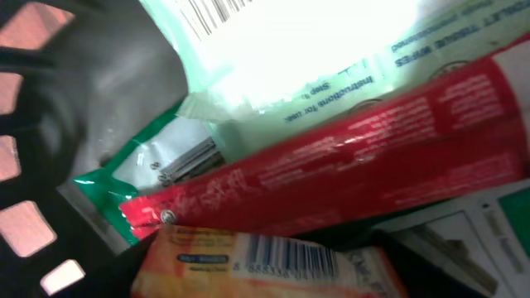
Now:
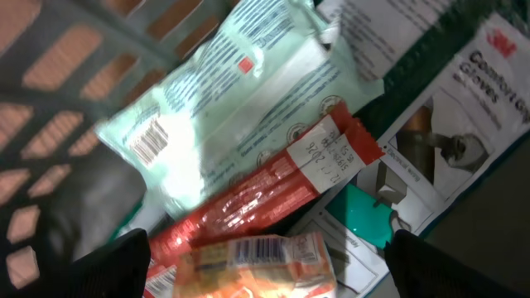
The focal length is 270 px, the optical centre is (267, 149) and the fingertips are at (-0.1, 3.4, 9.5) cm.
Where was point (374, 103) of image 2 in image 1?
out of view
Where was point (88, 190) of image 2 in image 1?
[101, 70]
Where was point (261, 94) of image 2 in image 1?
out of view
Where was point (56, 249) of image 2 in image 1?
[50, 144]
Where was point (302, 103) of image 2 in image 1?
out of view
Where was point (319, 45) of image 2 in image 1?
out of view
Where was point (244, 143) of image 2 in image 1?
[415, 37]
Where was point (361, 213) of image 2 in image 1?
out of view
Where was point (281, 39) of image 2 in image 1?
out of view
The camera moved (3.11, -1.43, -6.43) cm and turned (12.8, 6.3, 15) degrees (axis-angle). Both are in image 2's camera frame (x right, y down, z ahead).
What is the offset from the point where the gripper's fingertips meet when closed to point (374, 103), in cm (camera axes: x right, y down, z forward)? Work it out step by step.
In image 1: out of view, so can't triangulate
Estimated depth ≈ 13.9 cm
Right of the camera = (x − centre x) × depth / focal length = (374 − 267) × 13.9 / 270 = 5.5 cm
Down from the camera = (y − centre y) × depth / focal length = (103 − 149) × 13.9 / 270 = -2.4 cm
Offset = (right, down, depth) − fingertips = (5.5, -2.4, 13.9) − (-0.1, 3.4, 9.5) = (5.6, -5.8, 4.4) cm
Between the fingers? no
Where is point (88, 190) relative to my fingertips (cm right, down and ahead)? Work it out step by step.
In image 1: (101, 70)
Lens distortion: small
Corrected for the turn = (101, 70) rotated by (-12.8, -6.3, -15) degrees = (53, 180)
Disparity in x = 53 − 88 = -35 px
Pixels from centre = 53 − 267 = -214 px
Depth = (focal length × move right − pixels from centre × move ahead) / disparity = (270 × 3.11 − (-214) × (-6.43)) / (-35) = (839.7 − 1376.02) / (-35) = -536.32 / (-35) = 15.3 cm
Right of the camera = (x − centre x) × depth / focal length = (88 − 267) × 15.3 / 270 = -10.1 cm
Down from the camera = (y − centre y) × depth / focal length = (190 − 149) × 15.3 / 270 = 2.3 cm
Offset = (right, down, depth) − fingertips = (-10.1, 2.3, 15.3) − (-0.1, 3.4, 9.5) = (-10.0, -1.1, 5.8) cm
Between the fingers? no
